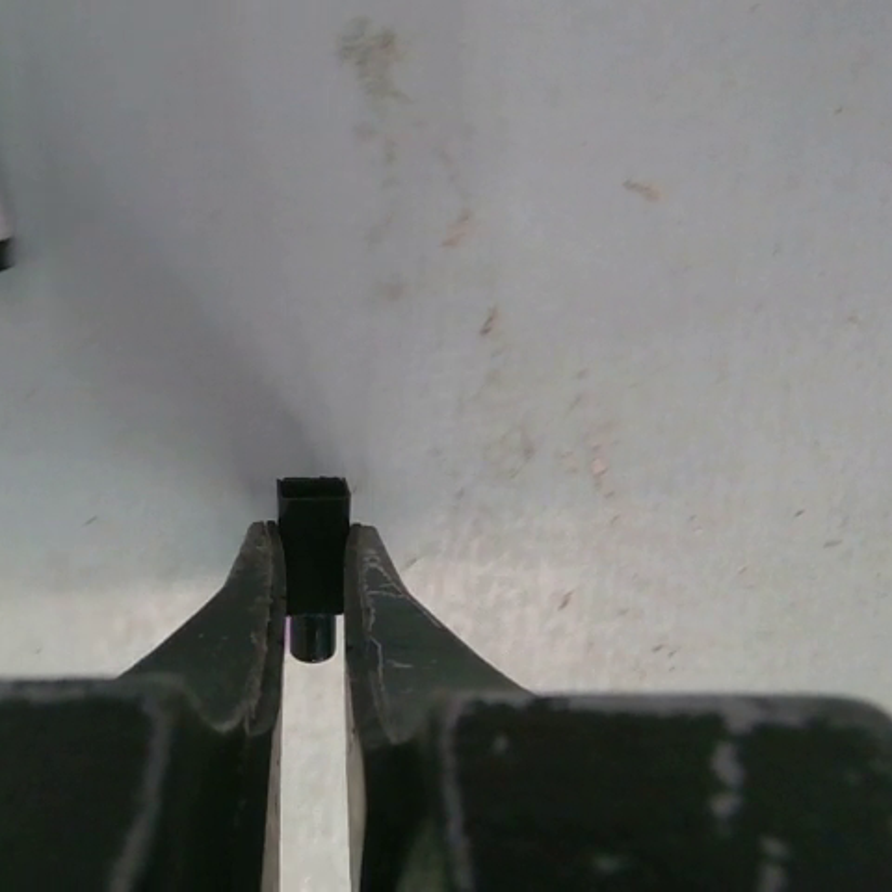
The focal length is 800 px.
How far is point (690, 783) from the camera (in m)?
0.032
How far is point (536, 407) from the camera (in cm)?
15.9
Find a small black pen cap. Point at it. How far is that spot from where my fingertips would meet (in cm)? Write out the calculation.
Where the fingertips would meet: at (319, 543), depth: about 14.9 cm
Small black pen cap: at (314, 506), depth: about 14.1 cm
Ahead = object depth - fingertip depth = 14.1 - 14.9 = -0.8 cm
Right of the fingertips: about -0.1 cm
Down from the fingertips: about -0.7 cm
Total distance = sqrt(ahead^2 + right^2 + down^2) = sqrt((-0.8)^2 + (-0.1)^2 + (-0.7)^2) = 1.1 cm
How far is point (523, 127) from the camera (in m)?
0.145
